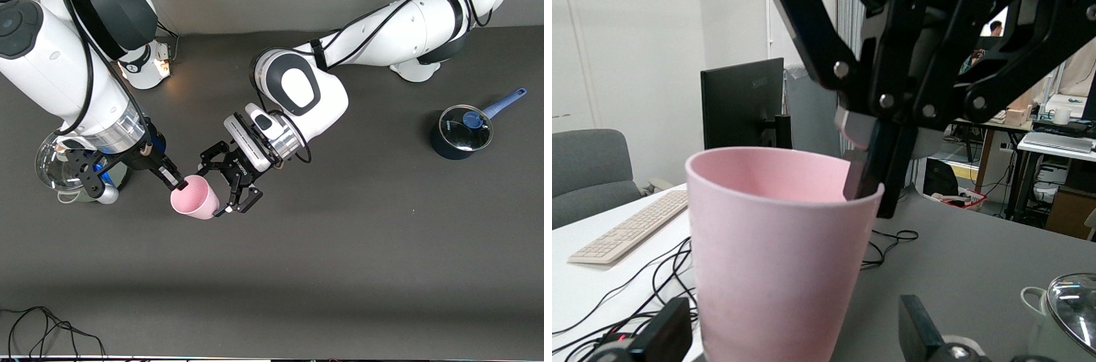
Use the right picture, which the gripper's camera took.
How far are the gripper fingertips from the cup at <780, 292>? I'd put it at 2.2 cm.
